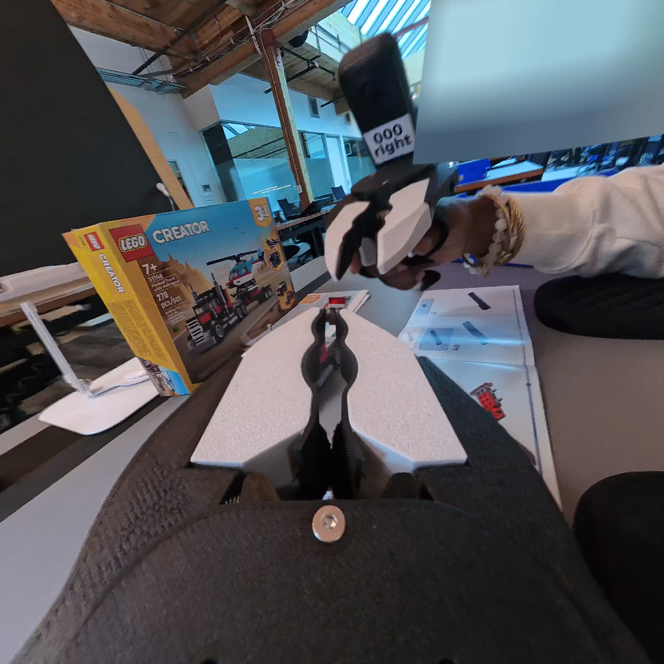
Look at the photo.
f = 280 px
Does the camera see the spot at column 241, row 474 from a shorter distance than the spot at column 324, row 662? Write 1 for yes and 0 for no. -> 0
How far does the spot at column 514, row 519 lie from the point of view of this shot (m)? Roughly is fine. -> approximately 0.05 m
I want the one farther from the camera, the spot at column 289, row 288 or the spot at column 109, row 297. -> the spot at column 289, row 288
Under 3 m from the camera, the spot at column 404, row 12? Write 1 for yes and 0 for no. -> 0
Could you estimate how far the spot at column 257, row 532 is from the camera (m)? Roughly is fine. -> approximately 0.05 m
